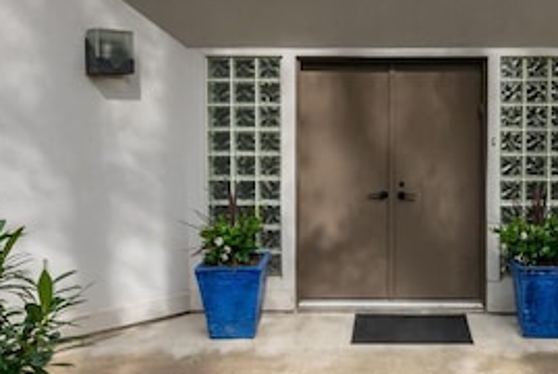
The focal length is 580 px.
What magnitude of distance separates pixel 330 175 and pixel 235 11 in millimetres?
1568

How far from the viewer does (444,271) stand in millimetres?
4944

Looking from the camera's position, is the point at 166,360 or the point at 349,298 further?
the point at 349,298

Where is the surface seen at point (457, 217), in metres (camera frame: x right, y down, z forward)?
(1.57, 0.26, 4.89)

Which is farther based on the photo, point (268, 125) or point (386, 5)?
point (268, 125)

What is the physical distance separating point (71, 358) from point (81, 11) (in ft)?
8.08

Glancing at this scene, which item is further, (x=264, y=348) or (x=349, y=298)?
(x=349, y=298)

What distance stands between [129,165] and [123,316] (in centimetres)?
118

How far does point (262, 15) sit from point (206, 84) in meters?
0.88

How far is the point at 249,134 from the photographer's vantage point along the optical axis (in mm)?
5117

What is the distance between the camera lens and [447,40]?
460 centimetres

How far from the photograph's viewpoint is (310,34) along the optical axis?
15.5 ft

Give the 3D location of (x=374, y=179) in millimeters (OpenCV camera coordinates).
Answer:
(858, -69, 5006)

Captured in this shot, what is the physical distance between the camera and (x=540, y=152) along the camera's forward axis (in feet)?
15.2

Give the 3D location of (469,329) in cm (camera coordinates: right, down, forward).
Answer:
(150, 110, 439)

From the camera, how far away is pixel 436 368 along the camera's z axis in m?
3.74

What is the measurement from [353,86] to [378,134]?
0.47 metres

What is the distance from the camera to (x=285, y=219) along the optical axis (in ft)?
16.5

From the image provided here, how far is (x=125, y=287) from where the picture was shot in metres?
4.83

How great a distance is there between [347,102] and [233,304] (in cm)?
192

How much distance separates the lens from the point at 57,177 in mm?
4418
